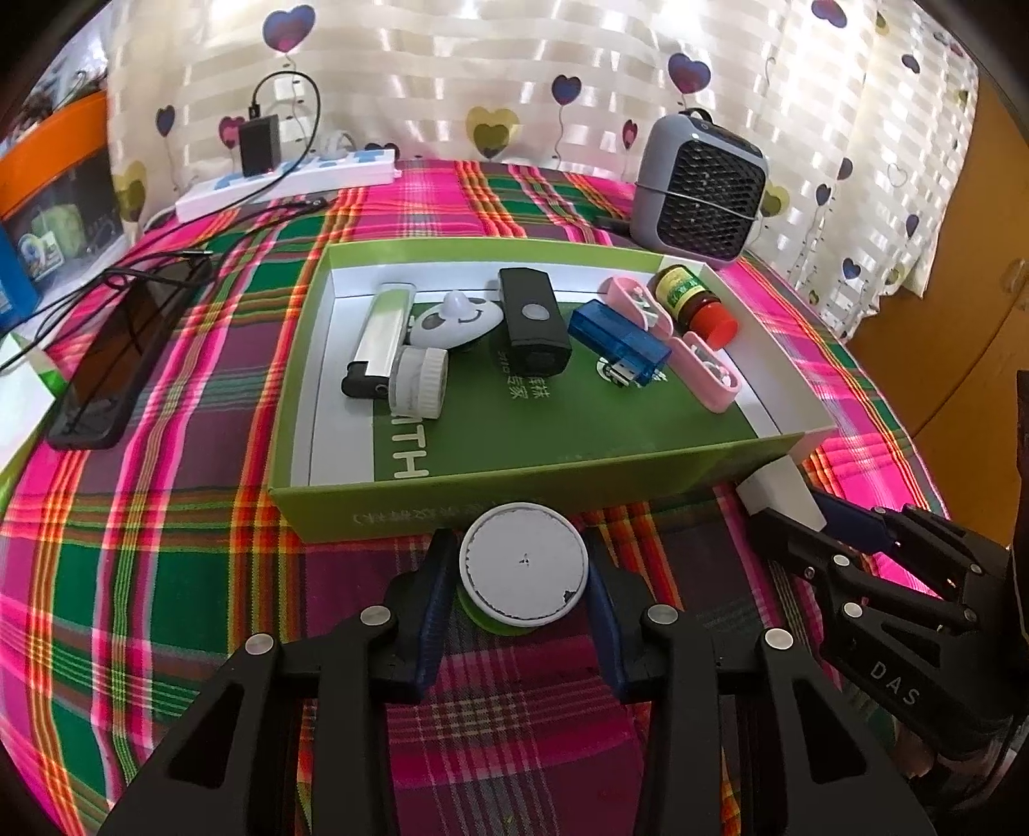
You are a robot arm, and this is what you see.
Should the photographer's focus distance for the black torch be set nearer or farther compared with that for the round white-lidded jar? farther
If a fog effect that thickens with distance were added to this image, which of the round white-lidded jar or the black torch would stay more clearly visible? the round white-lidded jar
